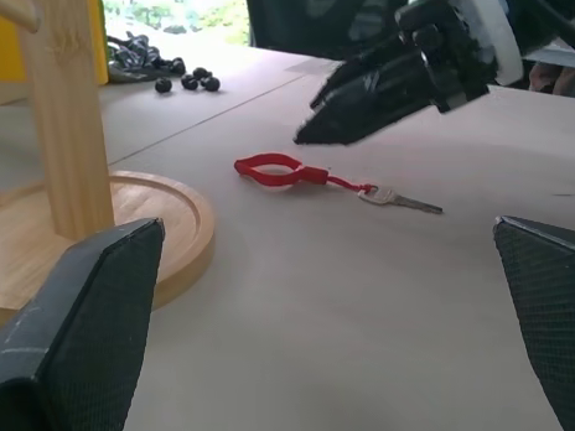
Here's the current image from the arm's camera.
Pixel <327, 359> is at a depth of 18.0 centimetres.
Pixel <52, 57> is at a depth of 18.1 centimetres.
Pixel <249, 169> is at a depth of 31.5 centimetres.
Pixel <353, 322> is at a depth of 19.9 centimetres.
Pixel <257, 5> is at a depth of 121.0 centimetres.
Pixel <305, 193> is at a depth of 29.7 centimetres.
